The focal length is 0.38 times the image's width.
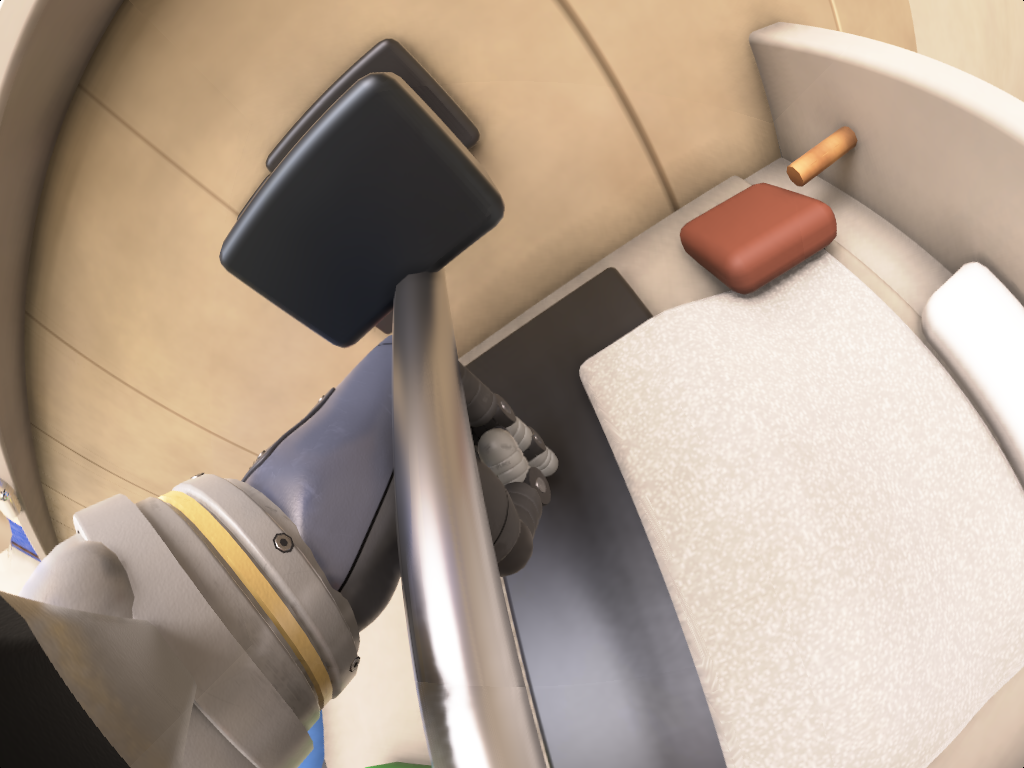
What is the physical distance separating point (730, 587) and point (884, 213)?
10.69 inches

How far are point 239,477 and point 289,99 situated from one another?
443 millimetres

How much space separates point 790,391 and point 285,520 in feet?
0.65

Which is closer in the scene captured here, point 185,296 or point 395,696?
point 395,696

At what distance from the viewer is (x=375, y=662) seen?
23.3 centimetres

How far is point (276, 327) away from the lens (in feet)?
0.90

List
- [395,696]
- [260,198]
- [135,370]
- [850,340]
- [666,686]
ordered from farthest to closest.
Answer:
[135,370]
[395,696]
[850,340]
[666,686]
[260,198]

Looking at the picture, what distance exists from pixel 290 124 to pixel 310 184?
0.475ft

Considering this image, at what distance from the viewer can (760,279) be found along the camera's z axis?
181mm

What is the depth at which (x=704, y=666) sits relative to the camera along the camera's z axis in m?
0.11

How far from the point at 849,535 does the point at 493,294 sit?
0.930ft

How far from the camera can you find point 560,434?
0.23 meters

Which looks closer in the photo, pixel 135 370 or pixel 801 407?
pixel 801 407

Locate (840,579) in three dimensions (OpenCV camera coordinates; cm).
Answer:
(12.4, 7.4, 9.4)

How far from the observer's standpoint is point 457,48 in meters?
0.16

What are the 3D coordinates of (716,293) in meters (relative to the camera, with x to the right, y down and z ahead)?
(0.133, -0.059, 0.221)

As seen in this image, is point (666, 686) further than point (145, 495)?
No

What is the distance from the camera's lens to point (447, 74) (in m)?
0.18

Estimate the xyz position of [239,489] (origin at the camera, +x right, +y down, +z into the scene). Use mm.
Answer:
(-52, 20, 59)

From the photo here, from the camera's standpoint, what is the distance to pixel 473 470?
0.08m

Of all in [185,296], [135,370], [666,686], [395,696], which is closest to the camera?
[666,686]

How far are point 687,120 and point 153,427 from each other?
60.7 centimetres

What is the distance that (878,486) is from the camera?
0.11 metres
